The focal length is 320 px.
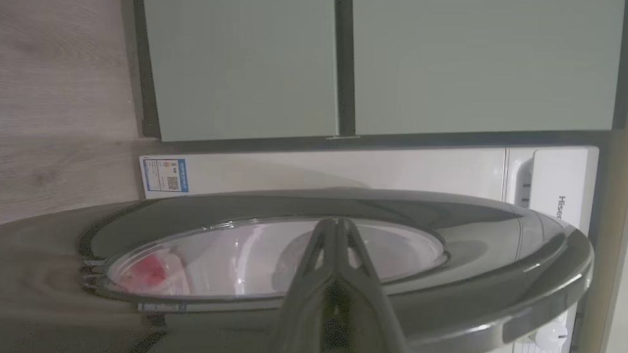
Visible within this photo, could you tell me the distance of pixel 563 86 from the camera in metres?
0.40

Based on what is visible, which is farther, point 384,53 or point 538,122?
point 384,53

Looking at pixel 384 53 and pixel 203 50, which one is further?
pixel 203 50

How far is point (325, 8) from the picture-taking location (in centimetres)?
50.8

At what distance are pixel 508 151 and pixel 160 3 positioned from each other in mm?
619

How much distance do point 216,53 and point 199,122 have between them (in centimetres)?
12.3

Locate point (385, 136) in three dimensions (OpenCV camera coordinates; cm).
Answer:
(11.5, -6.4, 50.8)

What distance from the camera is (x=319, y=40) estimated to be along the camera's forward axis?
520 mm

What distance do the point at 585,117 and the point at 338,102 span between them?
0.35 meters

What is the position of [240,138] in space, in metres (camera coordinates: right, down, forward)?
(-0.128, -0.067, 0.586)

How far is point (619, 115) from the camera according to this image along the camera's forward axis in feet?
1.25

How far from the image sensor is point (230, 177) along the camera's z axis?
582 millimetres

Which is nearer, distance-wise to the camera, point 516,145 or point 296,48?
point 516,145

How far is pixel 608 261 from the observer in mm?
400

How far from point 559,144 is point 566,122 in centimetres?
3.1

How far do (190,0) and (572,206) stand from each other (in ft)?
2.27

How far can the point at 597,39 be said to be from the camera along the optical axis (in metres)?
0.38

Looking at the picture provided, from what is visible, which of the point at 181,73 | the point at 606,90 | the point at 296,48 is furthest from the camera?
the point at 181,73

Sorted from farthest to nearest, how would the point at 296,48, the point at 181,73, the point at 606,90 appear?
the point at 181,73 → the point at 296,48 → the point at 606,90

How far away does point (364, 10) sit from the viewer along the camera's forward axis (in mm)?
485

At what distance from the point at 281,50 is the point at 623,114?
0.50 metres

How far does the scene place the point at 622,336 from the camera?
40.1 cm

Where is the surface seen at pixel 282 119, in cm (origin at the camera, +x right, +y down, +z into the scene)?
(-5.2, -9.6, 55.5)
